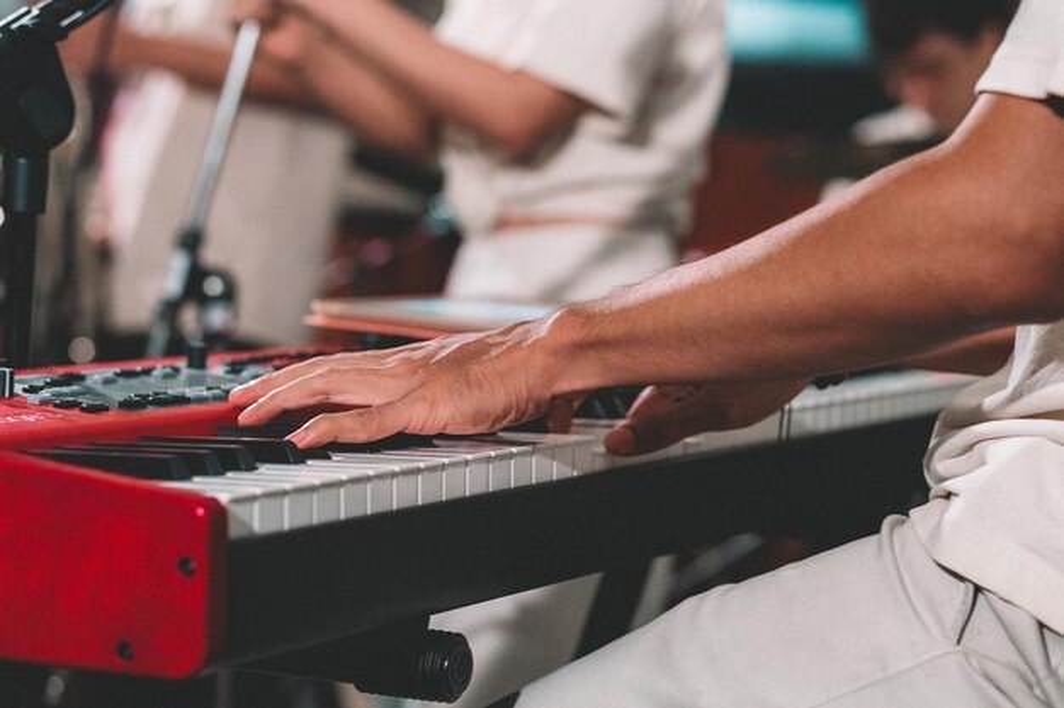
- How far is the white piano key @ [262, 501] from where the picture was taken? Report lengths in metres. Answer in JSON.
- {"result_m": 1.030}
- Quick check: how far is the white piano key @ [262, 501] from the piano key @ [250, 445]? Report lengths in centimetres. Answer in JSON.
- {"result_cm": 8.2}
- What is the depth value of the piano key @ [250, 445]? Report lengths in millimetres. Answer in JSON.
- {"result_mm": 1107}
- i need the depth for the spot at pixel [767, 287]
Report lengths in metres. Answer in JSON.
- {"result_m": 1.110}
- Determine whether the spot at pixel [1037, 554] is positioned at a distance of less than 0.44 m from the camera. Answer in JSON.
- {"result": false}
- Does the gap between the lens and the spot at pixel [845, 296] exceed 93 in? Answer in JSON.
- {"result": false}
